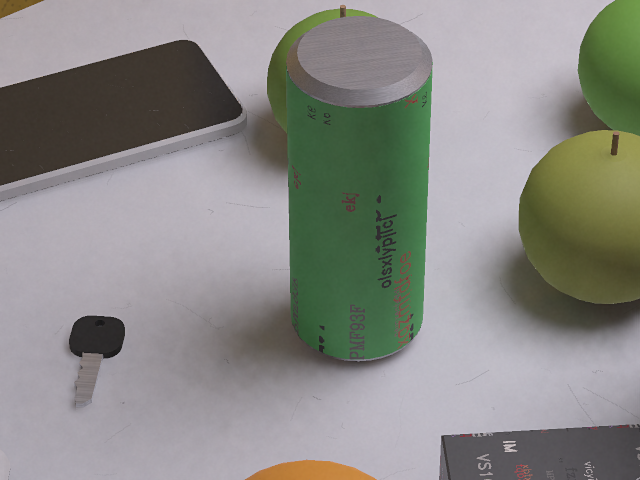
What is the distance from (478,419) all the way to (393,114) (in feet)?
0.433

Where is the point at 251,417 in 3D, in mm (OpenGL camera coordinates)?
(-26, -68, -807)

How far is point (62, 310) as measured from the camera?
2.797 ft

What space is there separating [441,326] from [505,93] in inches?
6.23

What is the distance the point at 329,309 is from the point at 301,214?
0.043 metres

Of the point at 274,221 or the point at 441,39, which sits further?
the point at 441,39

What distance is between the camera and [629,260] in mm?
814

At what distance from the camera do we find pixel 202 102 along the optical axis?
94.3 cm

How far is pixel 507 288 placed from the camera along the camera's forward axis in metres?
0.861

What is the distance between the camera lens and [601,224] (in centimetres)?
81.0

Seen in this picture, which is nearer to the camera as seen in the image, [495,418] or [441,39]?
[495,418]

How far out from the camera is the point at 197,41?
3.254 feet

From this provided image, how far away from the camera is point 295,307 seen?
827mm

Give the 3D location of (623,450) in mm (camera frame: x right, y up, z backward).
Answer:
(109, -75, -753)

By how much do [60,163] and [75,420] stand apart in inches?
5.80

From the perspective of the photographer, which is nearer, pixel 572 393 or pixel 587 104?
pixel 572 393

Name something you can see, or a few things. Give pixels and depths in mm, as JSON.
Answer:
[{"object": "can", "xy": [358, 185], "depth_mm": 765}]

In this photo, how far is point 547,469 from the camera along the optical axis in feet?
2.447
